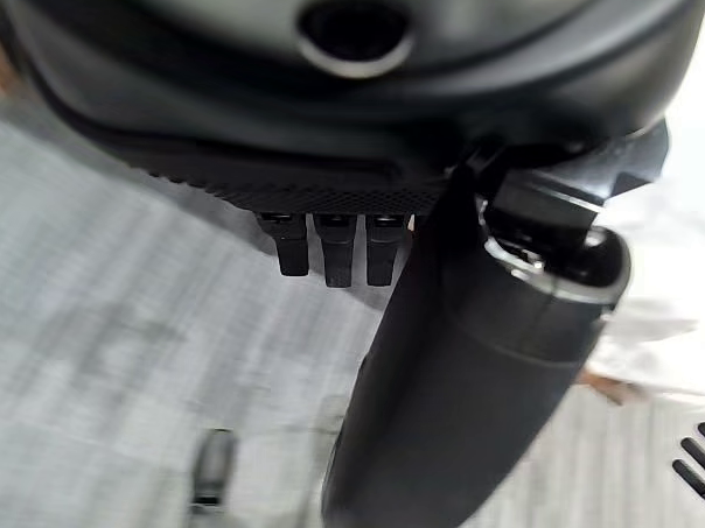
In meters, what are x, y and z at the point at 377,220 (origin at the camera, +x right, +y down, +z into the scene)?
(0.009, -0.016, 0.132)

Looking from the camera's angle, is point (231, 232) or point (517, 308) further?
point (231, 232)

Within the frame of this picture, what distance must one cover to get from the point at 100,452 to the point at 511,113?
74.5 cm

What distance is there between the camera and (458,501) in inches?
2.85

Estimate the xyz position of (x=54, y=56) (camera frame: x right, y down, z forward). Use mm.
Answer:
(-38, -26, 47)

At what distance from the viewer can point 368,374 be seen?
0.246 ft

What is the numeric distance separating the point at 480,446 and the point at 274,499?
28.78 inches

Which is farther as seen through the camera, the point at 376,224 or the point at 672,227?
the point at 672,227

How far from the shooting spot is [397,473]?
7.2 cm

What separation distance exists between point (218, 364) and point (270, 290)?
0.558 feet

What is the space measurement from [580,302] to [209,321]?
0.703 meters

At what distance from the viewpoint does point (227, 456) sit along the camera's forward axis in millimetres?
631

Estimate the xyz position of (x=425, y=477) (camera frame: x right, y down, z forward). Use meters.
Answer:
(0.015, 0.043, 0.070)

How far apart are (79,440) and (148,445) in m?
0.099

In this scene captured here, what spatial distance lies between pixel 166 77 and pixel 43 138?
81.6cm

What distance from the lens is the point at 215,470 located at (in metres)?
0.619

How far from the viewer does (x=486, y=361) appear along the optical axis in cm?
5.5

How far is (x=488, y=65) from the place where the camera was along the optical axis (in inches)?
1.71

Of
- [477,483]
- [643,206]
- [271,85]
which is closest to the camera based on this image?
[271,85]

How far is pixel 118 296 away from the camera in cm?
62.8

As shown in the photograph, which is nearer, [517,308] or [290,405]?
[517,308]

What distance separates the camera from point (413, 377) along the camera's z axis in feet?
0.205

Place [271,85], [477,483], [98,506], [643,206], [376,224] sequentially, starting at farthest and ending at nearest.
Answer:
[98,506], [643,206], [376,224], [477,483], [271,85]
